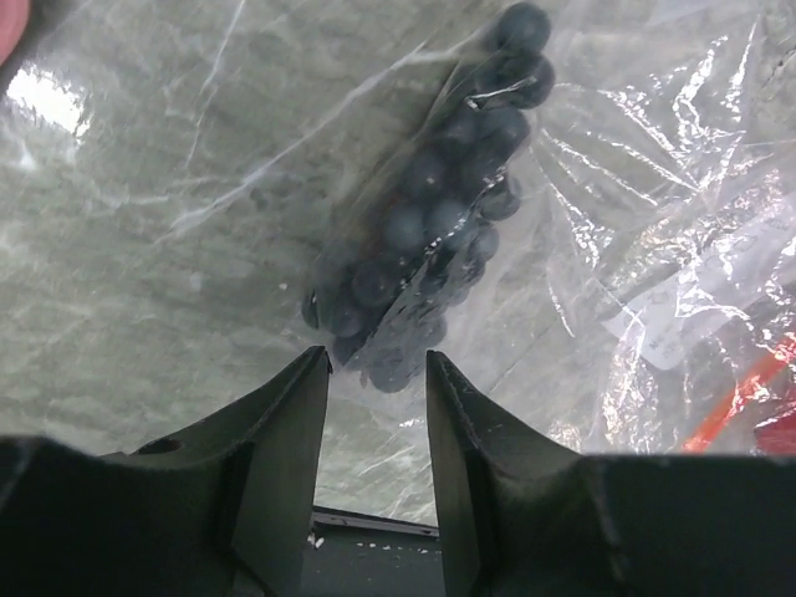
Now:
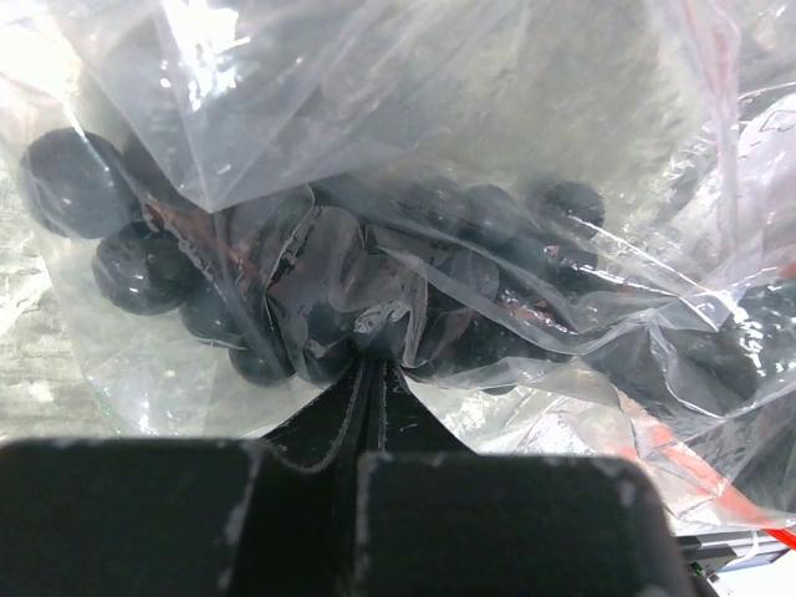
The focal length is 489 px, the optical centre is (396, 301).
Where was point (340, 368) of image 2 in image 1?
moved
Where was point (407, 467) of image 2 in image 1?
on the gripper
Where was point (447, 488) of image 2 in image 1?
on the gripper
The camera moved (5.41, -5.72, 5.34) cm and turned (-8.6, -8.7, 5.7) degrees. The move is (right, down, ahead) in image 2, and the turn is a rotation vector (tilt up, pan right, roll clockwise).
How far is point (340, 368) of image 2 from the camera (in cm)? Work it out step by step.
Match in image 1: it moved, so can't triangulate
Depth by eye ≈ 13.0 cm
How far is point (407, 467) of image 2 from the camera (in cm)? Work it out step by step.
Match in image 1: it moves with the camera, so can't triangulate
Depth by eye ≈ 3.2 cm
